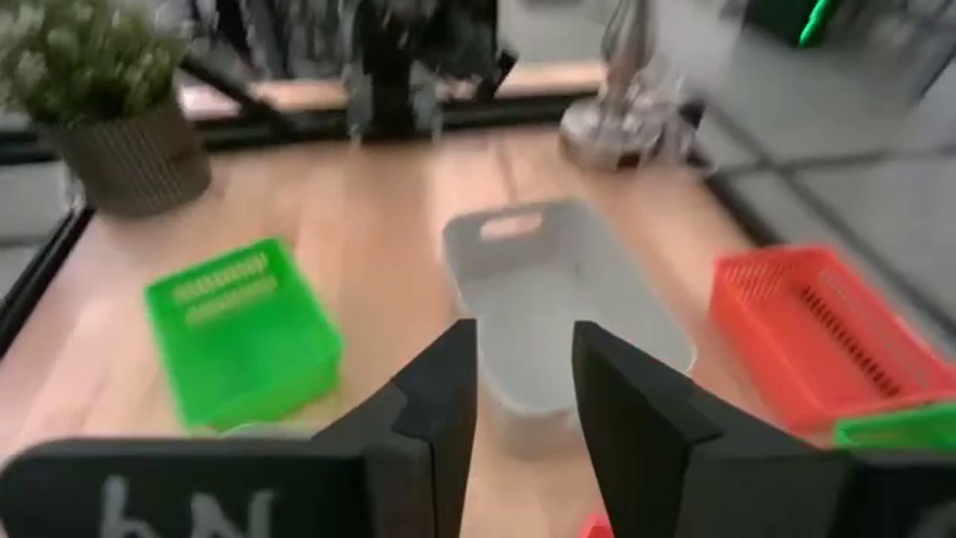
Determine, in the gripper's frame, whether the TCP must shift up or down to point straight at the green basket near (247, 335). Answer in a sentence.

For pointing at the green basket near (247, 335), the required vertical shift in the end effector's frame is down.

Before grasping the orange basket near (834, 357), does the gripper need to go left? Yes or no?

no

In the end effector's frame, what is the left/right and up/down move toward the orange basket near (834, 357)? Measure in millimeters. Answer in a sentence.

In gripper coordinates, pointing the fingers straight at the orange basket near (834, 357) calls for a shift of 295 millimeters right and 160 millimeters down.

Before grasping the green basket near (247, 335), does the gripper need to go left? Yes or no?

yes

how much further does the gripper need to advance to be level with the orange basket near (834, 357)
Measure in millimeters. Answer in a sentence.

Only counting the approach direction, the orange basket near (834, 357) is forward of the fingertip plane by 265 millimeters.

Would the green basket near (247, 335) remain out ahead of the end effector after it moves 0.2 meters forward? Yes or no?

yes

